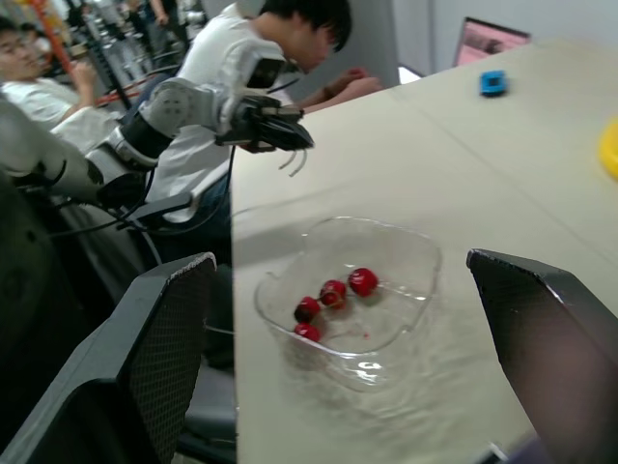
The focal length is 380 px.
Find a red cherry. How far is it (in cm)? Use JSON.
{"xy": [363, 280], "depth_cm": 40.4}
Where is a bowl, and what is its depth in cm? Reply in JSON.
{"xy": [365, 347], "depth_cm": 36.1}
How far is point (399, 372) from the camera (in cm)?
33.4
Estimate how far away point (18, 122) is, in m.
0.340
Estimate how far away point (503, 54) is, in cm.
84.1
